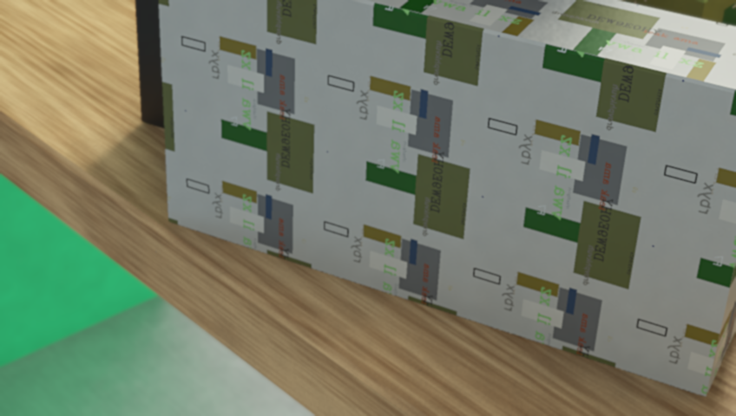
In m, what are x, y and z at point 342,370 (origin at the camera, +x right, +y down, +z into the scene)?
(-0.007, 0.047, 0.399)

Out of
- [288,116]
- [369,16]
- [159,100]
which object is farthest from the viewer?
[159,100]

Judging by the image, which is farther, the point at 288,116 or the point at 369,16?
the point at 288,116

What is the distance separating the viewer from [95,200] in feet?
1.573

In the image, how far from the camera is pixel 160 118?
507 millimetres

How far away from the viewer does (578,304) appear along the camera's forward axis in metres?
0.394

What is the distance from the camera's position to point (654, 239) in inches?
14.67

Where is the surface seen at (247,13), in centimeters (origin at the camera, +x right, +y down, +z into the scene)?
(-3.5, -5.7, 40.0)

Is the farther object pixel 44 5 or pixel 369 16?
pixel 44 5

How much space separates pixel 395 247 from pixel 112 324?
4.375ft

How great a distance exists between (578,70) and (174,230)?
0.514 feet

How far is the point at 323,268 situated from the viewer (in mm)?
433

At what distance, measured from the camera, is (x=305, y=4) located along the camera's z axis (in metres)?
0.389

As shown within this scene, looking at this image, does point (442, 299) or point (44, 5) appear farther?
point (44, 5)

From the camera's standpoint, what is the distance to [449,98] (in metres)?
0.382

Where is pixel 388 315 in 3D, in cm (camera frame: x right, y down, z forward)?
(0.6, 3.3, 41.7)

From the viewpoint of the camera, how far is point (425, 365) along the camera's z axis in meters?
0.397

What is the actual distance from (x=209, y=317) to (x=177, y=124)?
64 mm

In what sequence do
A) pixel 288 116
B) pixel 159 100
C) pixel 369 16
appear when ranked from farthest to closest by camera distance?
pixel 159 100, pixel 288 116, pixel 369 16

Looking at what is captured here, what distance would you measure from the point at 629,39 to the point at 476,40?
0.134ft

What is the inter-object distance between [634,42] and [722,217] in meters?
0.052

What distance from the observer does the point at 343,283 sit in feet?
1.411

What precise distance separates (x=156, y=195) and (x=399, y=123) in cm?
11.4
